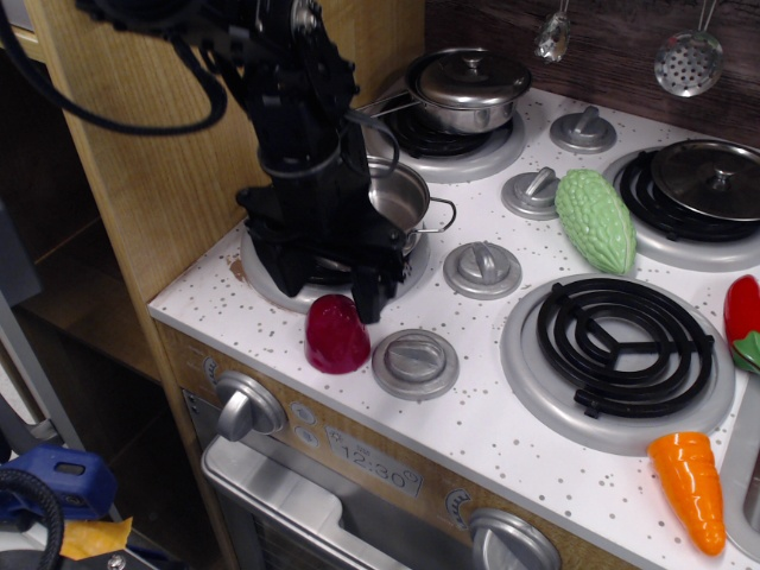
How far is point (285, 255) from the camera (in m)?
0.407
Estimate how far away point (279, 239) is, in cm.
39.7
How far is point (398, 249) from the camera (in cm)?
36.0
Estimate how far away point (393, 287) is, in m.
0.405
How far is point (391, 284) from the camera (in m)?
0.404
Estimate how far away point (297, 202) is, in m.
0.354
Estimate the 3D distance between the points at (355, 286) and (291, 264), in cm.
5.5
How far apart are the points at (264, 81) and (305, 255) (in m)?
0.131
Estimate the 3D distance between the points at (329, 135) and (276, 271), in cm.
9.9
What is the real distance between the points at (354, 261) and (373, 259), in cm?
1.6
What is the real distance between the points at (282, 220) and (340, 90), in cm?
8.1
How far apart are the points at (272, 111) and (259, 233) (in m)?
0.094
